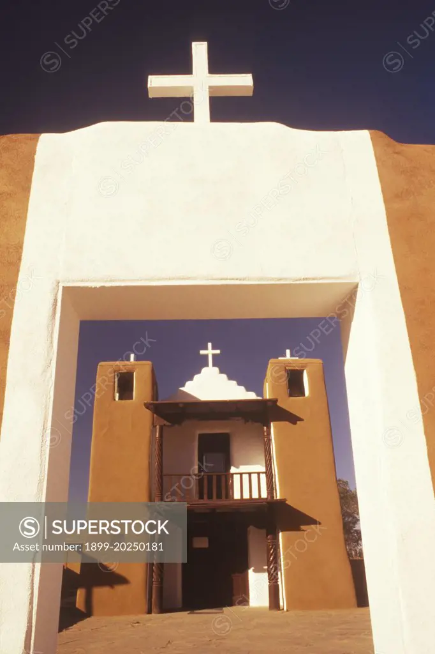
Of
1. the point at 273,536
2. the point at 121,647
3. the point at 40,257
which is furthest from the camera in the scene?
the point at 273,536

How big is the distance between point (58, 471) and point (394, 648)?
2.13 m

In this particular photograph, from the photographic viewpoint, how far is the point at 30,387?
3.10 metres

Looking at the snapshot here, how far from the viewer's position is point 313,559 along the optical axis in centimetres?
1298

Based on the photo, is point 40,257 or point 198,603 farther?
point 198,603

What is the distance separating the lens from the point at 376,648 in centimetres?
280

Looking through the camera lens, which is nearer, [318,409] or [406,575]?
[406,575]

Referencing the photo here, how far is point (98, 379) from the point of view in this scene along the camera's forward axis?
15.6m

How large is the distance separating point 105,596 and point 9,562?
1124 centimetres

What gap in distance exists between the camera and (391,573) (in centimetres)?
283

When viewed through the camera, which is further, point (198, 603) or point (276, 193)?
point (198, 603)

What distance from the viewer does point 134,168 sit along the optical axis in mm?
3721

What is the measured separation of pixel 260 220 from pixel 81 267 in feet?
4.16

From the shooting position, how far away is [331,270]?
343 cm

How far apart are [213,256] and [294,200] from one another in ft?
2.44

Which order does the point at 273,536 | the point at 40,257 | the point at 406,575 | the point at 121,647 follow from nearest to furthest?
the point at 406,575 → the point at 40,257 → the point at 121,647 → the point at 273,536

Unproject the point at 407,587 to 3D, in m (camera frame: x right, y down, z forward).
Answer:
(1.03, 1.41, 2.75)

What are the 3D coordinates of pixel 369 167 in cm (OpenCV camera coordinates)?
(113, -119, 379)

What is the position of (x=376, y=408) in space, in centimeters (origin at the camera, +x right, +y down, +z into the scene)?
(98, 50, 312)

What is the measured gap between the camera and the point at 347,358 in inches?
143

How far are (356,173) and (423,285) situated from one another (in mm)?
996

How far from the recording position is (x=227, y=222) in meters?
3.54

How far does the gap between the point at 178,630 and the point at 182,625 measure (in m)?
0.81
